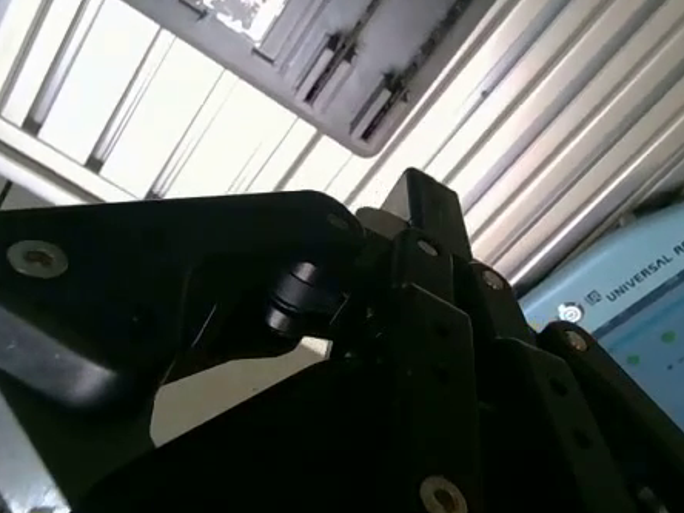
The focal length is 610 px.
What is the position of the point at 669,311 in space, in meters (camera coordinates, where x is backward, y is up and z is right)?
(-0.371, -0.036, 0.208)

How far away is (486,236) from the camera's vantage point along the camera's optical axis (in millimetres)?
386

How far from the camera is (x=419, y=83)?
0.330 m

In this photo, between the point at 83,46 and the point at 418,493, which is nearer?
the point at 418,493

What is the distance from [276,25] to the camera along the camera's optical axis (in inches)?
12.29

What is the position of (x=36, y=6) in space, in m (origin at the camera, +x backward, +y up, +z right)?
(-0.335, 0.134, -0.164)

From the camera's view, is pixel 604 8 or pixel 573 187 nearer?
pixel 604 8

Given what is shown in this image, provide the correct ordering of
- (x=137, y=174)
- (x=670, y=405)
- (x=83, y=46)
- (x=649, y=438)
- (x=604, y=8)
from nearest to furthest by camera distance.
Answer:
(x=649, y=438) → (x=604, y=8) → (x=83, y=46) → (x=137, y=174) → (x=670, y=405)

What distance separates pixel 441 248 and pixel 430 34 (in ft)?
0.748

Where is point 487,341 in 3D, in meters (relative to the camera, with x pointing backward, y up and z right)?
(-0.104, -0.015, 0.025)

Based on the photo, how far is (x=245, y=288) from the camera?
0.334ft

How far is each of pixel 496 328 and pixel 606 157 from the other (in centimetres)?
28.7

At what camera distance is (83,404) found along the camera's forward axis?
7.2cm

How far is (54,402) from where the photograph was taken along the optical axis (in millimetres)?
73

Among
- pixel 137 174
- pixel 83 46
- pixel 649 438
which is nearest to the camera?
pixel 649 438

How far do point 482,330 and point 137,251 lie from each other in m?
0.059

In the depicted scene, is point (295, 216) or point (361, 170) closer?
point (295, 216)

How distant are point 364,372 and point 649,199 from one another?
0.335 meters

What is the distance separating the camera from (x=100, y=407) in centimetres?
7.3

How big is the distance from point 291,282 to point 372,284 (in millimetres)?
14

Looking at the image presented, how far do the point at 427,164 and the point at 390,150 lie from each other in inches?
0.94

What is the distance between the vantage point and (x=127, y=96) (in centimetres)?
35.8

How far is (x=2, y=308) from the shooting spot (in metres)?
0.070
